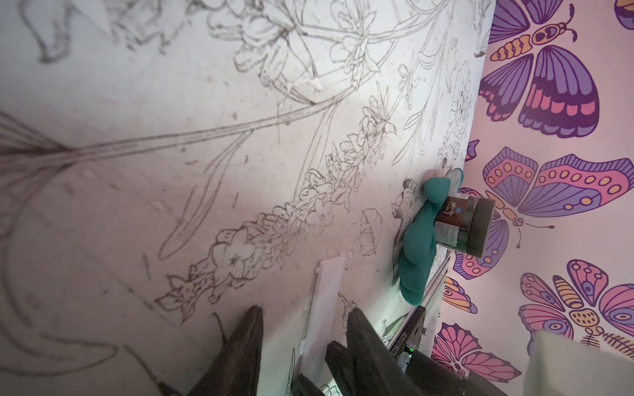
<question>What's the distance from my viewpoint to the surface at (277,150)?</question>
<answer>About 9.0cm.</answer>
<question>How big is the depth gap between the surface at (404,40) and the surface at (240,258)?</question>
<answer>Around 6.7cm, I think.</answer>
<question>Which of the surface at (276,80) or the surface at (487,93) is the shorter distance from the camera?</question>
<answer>Closer: the surface at (276,80)</answer>
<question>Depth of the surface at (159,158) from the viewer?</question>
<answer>Around 6.1cm.</answer>
